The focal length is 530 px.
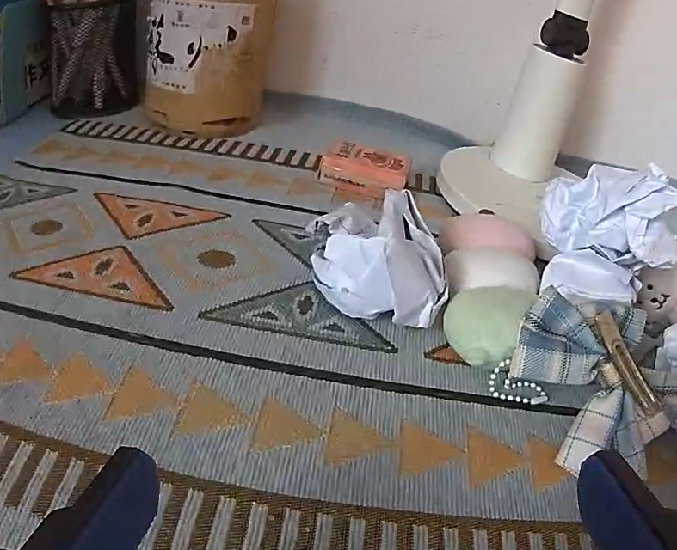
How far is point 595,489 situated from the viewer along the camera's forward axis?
0.310 feet

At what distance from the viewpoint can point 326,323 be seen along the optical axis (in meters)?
0.236

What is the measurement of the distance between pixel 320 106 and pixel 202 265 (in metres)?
0.243

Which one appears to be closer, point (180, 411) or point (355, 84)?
point (180, 411)

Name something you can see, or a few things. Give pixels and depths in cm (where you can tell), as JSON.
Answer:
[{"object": "cork pen holder", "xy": [211, 52], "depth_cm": 34.1}, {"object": "mesh pen cup", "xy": [95, 57]}, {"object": "white desk lamp", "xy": [550, 100], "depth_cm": 34.8}, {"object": "orange eraser box", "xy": [366, 164], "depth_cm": 33.9}, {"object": "plaid bow clip", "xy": [593, 357], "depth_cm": 19.5}]

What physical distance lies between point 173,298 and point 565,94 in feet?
0.982

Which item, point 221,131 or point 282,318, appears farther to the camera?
point 221,131

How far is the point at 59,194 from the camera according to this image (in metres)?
0.287

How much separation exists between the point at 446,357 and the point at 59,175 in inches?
10.28

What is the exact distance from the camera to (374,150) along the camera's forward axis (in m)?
0.359

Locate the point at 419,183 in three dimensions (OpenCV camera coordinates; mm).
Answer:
(58, -67, 377)

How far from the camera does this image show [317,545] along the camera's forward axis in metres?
0.149

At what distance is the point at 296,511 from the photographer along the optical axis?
0.517 feet

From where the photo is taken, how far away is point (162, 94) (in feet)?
1.188

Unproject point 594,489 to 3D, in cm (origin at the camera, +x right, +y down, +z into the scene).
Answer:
(5.4, 4.5, 9.5)

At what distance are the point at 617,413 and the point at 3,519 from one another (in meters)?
0.228

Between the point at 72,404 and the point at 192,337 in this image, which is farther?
the point at 192,337

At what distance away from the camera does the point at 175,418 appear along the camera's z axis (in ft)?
0.587
